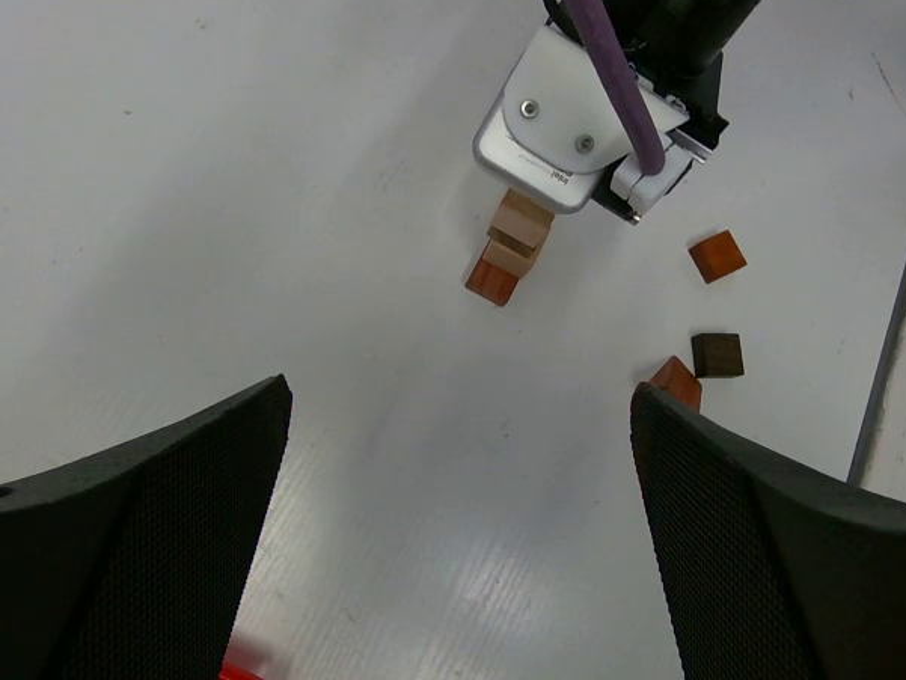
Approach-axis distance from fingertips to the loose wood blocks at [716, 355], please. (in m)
0.161
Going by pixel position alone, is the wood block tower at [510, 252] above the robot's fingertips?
Yes.
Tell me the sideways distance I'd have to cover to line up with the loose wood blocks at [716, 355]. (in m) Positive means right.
0.167
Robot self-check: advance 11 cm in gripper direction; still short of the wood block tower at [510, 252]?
Yes.
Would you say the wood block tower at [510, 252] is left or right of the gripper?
right
